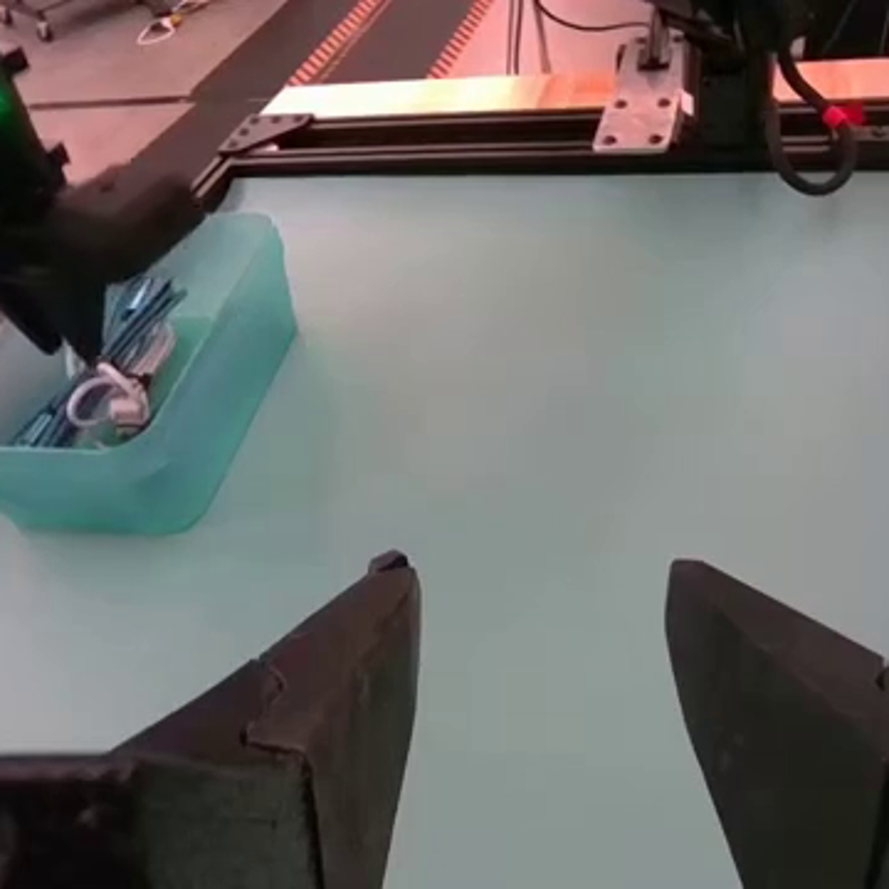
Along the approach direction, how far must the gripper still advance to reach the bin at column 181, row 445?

244 mm

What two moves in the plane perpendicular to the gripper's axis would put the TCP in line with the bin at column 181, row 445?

144 mm left, then 66 mm down

